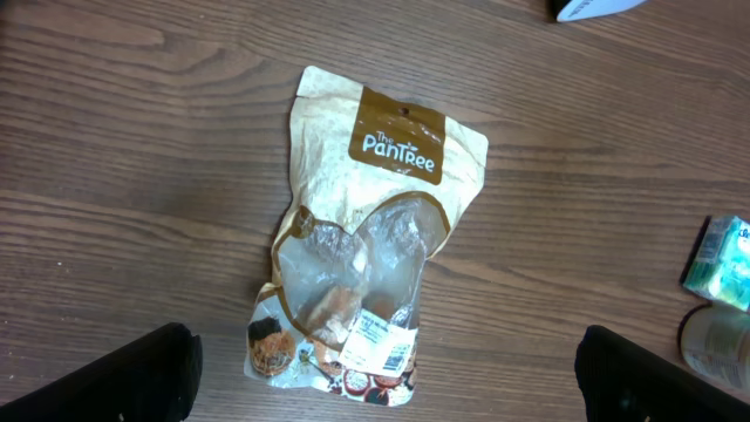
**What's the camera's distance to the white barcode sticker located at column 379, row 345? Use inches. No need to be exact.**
It's 10 inches away.

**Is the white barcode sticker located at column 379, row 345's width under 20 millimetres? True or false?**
false

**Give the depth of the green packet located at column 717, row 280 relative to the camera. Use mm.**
Maybe 341 millimetres.

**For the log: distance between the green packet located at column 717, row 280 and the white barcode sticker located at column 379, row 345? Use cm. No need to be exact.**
32 centimetres

